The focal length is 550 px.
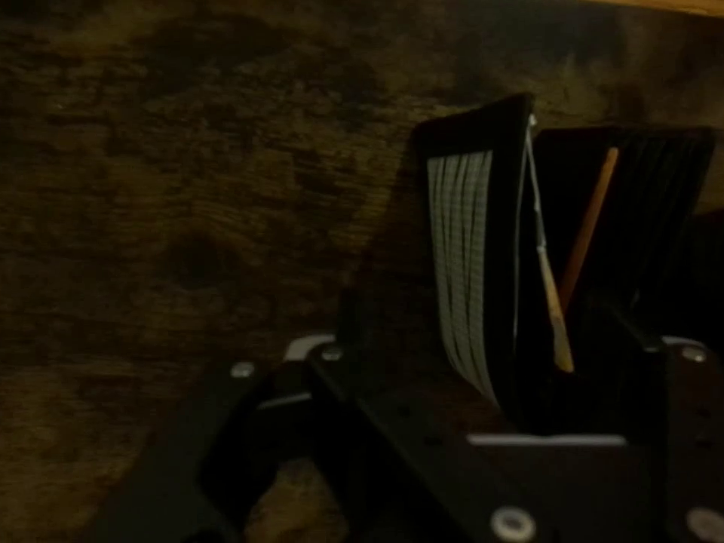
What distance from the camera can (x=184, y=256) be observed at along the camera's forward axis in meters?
0.249

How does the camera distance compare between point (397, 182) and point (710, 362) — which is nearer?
point (710, 362)

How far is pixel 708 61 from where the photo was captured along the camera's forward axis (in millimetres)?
252

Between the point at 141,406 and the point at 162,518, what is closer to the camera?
the point at 162,518

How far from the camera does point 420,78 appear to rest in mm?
244

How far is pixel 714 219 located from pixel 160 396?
0.260 m

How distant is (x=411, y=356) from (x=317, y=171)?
3.80 inches

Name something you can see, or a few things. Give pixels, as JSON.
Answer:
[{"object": "dark wallet", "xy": [467, 265]}]

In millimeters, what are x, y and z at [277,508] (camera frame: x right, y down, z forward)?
(-41, 115, 270)

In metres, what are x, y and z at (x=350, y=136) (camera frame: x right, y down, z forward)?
(-0.005, -0.060, 0.246)

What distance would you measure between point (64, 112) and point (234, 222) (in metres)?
0.083

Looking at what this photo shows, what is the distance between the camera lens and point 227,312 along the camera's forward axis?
0.832 feet

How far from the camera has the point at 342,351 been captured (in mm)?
120

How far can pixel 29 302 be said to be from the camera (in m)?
0.248

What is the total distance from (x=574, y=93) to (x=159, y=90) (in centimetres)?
18.3

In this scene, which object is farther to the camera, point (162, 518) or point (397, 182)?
point (397, 182)

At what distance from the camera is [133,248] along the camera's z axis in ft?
0.810

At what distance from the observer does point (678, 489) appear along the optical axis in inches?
2.92
